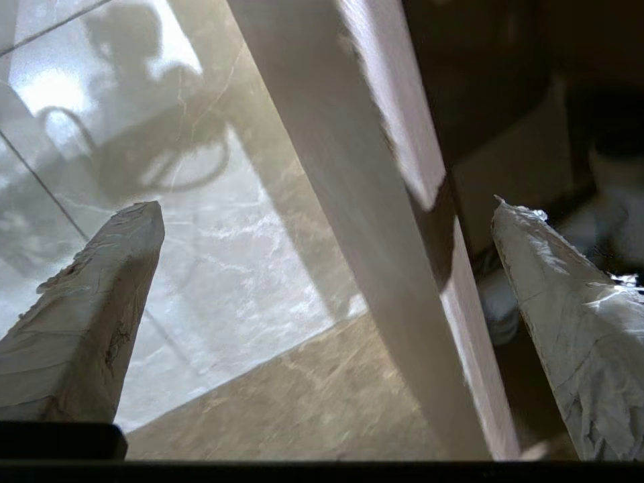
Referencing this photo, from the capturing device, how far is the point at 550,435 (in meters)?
0.387

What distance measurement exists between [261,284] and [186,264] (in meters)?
0.119

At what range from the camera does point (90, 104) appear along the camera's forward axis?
1.640 ft

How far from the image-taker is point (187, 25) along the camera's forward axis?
0.497 meters

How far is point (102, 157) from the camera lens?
52.8cm

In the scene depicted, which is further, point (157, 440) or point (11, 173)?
point (157, 440)

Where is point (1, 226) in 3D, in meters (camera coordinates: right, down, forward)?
(-0.413, -0.019, 0.528)

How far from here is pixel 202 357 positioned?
69.9cm

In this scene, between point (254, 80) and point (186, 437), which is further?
point (186, 437)

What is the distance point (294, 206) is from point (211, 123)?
165 mm

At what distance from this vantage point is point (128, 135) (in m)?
0.526

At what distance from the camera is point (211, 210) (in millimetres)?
599

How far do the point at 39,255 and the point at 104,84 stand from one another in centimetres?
24.8

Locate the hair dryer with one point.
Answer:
[614,201]

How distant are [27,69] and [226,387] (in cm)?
55.3

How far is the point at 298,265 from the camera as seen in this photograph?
2.224 feet

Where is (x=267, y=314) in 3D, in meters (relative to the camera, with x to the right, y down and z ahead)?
(-0.090, 0.119, 0.699)
